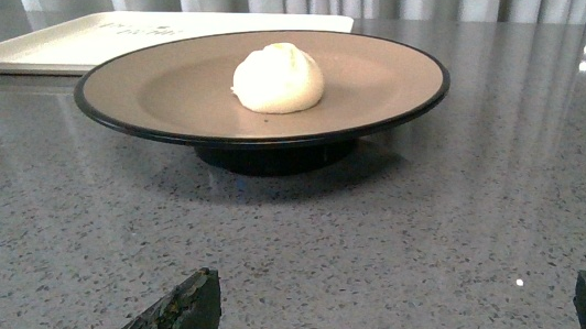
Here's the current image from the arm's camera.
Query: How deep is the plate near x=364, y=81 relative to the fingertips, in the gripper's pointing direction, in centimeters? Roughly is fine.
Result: 24 centimeters forward.
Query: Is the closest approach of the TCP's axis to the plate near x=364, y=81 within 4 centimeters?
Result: Yes
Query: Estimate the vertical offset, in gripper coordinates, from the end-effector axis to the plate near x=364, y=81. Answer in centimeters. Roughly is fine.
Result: 3 centimeters down.
